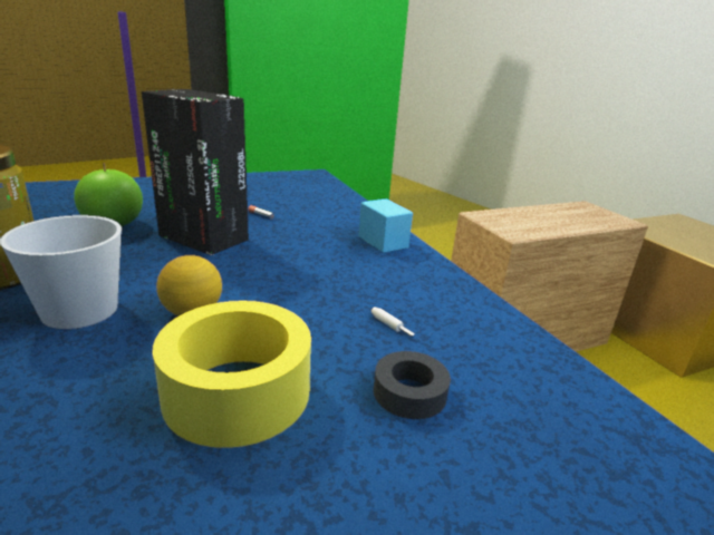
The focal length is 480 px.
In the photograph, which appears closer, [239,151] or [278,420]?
[278,420]

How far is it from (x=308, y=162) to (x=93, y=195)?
5.618ft

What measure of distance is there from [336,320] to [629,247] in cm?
142.0

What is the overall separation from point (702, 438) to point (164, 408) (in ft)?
5.051

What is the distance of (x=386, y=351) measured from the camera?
1.369ft

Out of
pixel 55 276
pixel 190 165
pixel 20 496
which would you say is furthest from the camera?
pixel 190 165

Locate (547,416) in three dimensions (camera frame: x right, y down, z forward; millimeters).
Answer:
(142, 111, 357)

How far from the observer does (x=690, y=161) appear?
2185 millimetres

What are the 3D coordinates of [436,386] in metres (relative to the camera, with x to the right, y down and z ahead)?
(0.058, 0.087, 0.350)

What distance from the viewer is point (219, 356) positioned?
1.252ft

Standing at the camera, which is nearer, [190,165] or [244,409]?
[244,409]

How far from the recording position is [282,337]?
36.3 centimetres

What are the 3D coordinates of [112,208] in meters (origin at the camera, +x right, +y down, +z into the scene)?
(-0.300, -0.072, 0.586)

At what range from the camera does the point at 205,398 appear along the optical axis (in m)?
0.293

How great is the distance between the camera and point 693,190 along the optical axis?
2.200m

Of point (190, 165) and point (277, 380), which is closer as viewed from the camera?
point (277, 380)

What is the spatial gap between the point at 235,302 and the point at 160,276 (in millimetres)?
90

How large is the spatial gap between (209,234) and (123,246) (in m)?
0.111

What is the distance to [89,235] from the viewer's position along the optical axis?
45.3 centimetres

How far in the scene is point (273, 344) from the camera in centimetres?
37.6

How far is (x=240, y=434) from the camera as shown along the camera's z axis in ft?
1.007

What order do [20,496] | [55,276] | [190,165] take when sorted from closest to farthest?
[20,496]
[55,276]
[190,165]

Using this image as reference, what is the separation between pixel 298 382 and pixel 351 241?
1.098 feet
